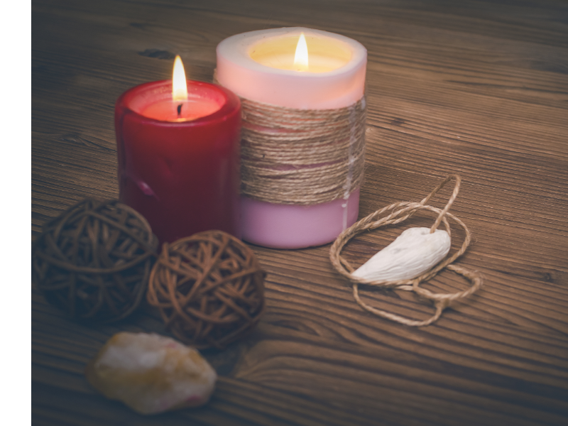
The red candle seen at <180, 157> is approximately 0.055 metres in width.
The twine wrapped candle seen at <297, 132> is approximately 0.059 metres in width.
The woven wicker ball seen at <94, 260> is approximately 0.052 metres in width.
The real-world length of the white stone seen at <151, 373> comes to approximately 0.050 metres.
